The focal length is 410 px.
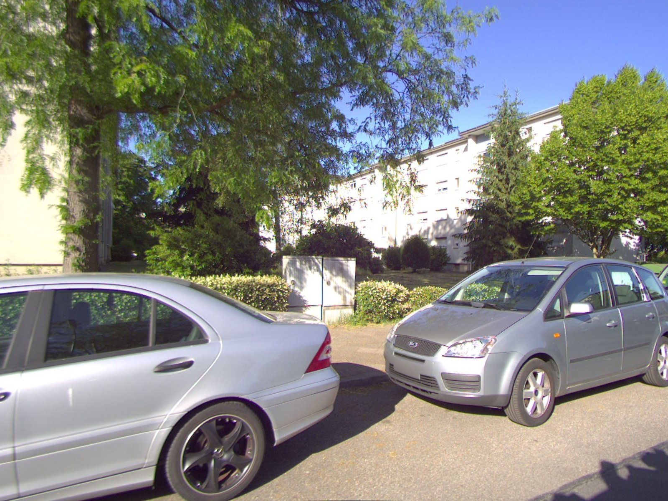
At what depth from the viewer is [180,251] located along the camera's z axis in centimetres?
1618

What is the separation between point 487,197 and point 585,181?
9.00 meters

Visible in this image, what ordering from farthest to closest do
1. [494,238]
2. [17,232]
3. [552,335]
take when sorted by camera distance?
1. [494,238]
2. [17,232]
3. [552,335]

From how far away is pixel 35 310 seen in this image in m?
2.41

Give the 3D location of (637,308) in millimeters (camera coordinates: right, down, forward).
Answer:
(3741, 683, 4870)

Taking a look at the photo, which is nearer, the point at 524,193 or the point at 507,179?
the point at 524,193

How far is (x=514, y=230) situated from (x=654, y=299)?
22.6 metres

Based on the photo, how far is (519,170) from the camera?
75.4ft

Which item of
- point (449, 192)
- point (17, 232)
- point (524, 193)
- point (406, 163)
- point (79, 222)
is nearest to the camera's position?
point (79, 222)

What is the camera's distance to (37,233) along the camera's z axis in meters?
18.4

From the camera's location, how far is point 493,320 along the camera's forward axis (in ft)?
13.1

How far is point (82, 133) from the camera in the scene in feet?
27.1

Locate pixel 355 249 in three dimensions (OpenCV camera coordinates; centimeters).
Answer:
(154, -9, 2872)

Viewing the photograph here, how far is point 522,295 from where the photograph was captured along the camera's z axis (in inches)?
222

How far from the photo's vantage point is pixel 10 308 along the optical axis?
231 centimetres

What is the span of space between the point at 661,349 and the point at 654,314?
49 centimetres

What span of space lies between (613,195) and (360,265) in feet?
53.7

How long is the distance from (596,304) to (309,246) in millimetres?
27155

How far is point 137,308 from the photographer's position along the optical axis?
2527mm

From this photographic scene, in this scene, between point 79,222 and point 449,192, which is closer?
point 79,222

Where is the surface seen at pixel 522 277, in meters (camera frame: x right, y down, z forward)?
(2.64, 0.36, 5.61)

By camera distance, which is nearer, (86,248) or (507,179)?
(86,248)

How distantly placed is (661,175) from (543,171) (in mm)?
4898
